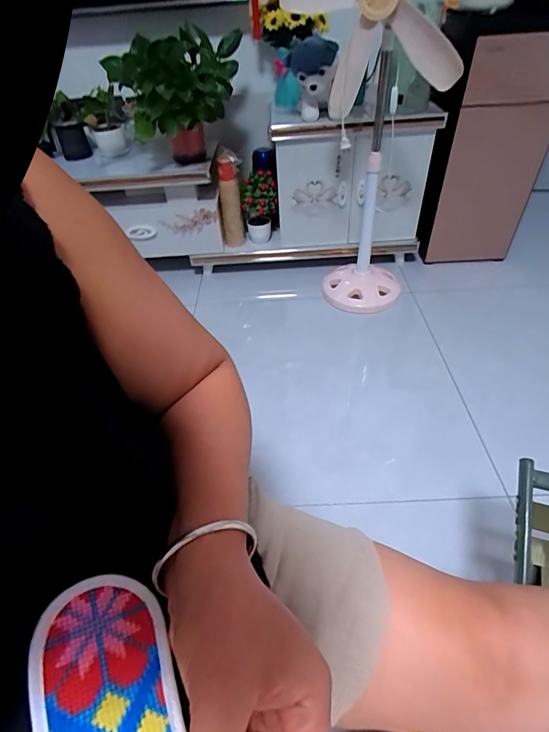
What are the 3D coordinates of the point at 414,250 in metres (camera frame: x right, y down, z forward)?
(0.546, -0.449, 1.521)

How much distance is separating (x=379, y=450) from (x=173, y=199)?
1.169m

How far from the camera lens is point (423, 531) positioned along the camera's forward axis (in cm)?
85.1

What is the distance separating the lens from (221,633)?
183mm

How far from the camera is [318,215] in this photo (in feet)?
4.539

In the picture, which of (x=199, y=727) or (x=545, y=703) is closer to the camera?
(x=199, y=727)

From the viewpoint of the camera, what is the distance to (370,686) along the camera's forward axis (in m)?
0.387

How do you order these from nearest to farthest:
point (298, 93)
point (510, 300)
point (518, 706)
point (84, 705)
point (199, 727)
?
point (199, 727), point (84, 705), point (518, 706), point (298, 93), point (510, 300)

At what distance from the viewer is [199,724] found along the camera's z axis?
0.165 metres

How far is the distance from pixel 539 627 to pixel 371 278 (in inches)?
44.38

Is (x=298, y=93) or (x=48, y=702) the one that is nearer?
(x=48, y=702)

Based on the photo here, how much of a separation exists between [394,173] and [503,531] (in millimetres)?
1084

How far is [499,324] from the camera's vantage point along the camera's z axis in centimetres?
150.3

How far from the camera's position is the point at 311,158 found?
125.1cm

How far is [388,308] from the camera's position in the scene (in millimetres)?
1354

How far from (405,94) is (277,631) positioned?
1.303 metres

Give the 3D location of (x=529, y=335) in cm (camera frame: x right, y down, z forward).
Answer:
(95.1, -11.3, 145.7)

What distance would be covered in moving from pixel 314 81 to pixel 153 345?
109.9 cm

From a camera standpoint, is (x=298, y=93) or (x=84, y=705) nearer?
(x=84, y=705)

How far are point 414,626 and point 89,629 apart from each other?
0.328 meters

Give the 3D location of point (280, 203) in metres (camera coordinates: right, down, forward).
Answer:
(0.020, -0.574, 1.382)

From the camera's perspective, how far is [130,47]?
115.9cm

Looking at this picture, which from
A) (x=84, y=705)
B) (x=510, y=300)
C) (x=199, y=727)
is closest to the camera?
(x=199, y=727)
